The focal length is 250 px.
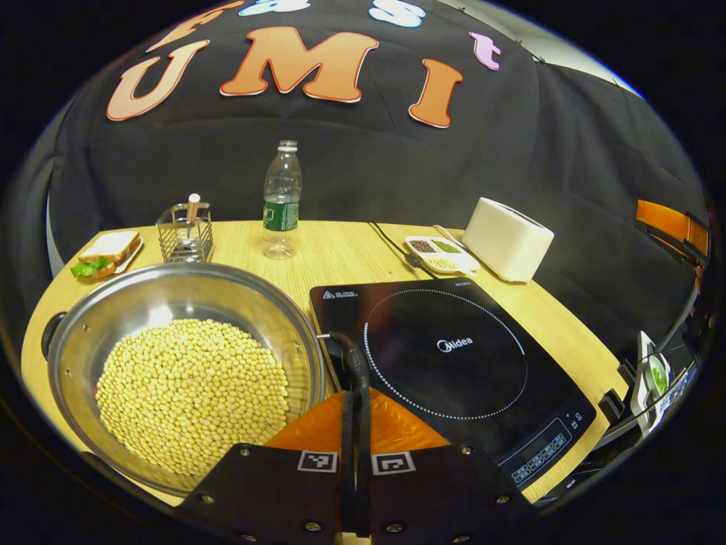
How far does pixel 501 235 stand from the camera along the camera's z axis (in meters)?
0.473

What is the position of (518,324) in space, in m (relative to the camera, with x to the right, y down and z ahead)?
(0.219, 0.081, 0.282)

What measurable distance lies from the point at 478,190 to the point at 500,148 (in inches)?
8.51

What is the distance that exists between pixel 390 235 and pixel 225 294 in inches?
16.40

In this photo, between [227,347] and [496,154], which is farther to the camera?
[496,154]

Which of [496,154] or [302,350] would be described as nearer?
[302,350]

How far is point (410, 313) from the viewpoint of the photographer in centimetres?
26.9

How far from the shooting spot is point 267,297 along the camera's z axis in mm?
231

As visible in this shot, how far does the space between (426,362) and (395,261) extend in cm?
28.2

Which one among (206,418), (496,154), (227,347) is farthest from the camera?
(496,154)

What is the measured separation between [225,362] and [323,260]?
0.886 ft

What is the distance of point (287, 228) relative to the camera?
0.393 m

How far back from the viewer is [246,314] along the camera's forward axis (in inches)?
9.33

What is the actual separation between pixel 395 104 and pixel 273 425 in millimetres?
796

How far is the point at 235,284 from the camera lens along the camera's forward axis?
0.784 ft

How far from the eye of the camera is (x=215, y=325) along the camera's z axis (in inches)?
8.79

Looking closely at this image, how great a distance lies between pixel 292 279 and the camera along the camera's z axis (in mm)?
356

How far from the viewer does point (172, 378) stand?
0.494 feet

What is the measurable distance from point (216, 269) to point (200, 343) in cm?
9.6

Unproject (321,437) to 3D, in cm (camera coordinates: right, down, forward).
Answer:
(-1.7, 8.1, 8.1)

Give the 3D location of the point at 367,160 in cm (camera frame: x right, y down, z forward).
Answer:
(1.7, -35.9, 62.1)

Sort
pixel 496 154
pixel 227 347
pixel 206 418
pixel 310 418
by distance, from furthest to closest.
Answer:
1. pixel 496 154
2. pixel 227 347
3. pixel 206 418
4. pixel 310 418
